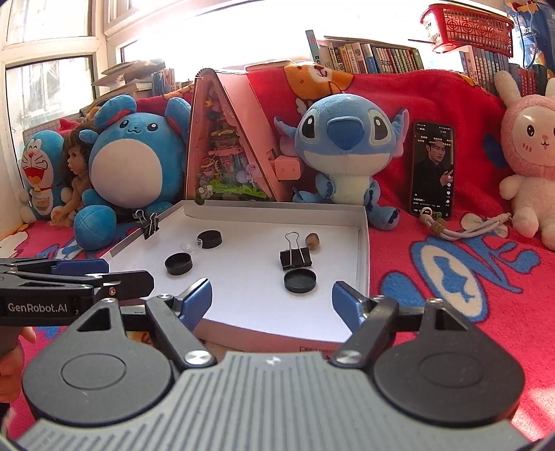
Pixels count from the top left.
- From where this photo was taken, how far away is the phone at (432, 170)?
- 36.8 centimetres
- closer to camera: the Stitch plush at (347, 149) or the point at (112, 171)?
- the Stitch plush at (347, 149)
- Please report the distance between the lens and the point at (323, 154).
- 33.8 centimetres
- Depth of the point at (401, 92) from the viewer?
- 38.0 centimetres
